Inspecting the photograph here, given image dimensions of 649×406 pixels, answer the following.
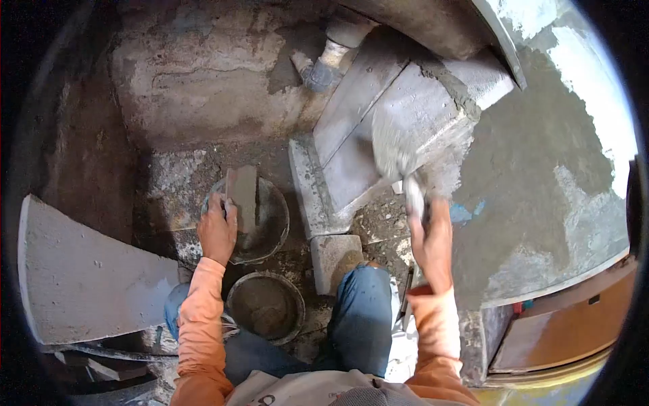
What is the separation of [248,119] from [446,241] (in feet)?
2.520

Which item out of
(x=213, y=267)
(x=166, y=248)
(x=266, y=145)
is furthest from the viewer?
(x=266, y=145)

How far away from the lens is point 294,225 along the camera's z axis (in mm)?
822

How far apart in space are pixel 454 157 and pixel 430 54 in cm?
90.3

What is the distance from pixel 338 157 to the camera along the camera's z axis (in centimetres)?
72.7

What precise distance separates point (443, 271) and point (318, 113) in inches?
29.45

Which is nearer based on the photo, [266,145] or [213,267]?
[213,267]

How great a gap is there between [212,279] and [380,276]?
0.434m

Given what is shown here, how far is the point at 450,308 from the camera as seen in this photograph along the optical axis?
304 mm

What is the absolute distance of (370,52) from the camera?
498 millimetres

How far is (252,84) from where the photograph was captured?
1.880 feet

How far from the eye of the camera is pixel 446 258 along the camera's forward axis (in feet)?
0.975

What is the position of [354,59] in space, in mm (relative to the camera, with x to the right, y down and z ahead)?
(96, -499, 572)

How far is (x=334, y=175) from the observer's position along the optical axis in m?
0.763

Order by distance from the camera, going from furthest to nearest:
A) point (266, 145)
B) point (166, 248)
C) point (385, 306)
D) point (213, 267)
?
point (266, 145) > point (166, 248) > point (385, 306) > point (213, 267)

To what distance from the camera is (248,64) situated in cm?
49.4

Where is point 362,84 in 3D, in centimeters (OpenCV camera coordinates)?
(11.3, -37.9, 55.8)

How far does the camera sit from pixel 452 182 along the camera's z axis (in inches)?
42.83

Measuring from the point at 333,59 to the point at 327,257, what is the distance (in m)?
0.622

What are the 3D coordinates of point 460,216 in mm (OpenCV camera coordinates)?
(785, 52, 1038)

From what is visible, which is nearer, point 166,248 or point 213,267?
point 213,267

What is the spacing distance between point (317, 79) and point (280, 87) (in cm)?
30.2

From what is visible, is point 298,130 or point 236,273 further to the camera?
point 298,130
